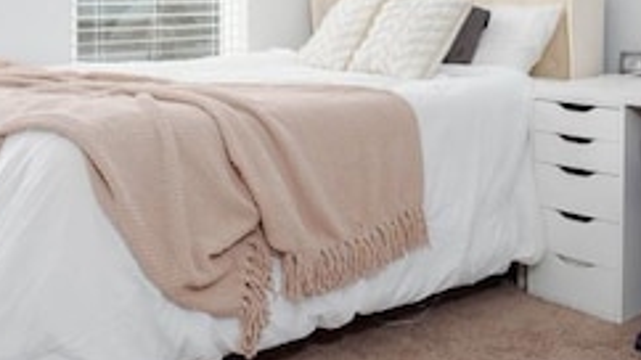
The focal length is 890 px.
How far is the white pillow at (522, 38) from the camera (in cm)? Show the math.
Endpoints: (471, 64), (562, 7)
True size ≈ 40.9 cm
Apparent size = sqrt((562 - 471)^2 + (64 - 7)^2) = 107 px
Depth = focal length * true size / apparent size = 890 * 40.9 / 107 = 340.2 cm
